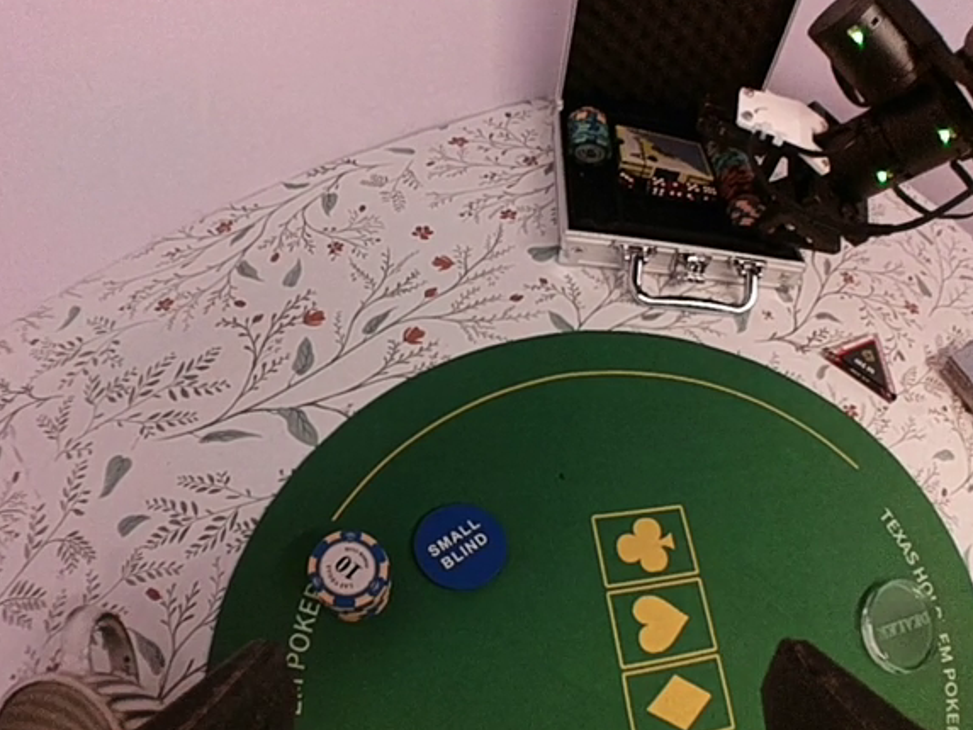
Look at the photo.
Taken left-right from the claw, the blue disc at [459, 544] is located four centimetres left.
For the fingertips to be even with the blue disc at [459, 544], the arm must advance seventeen centimetres.
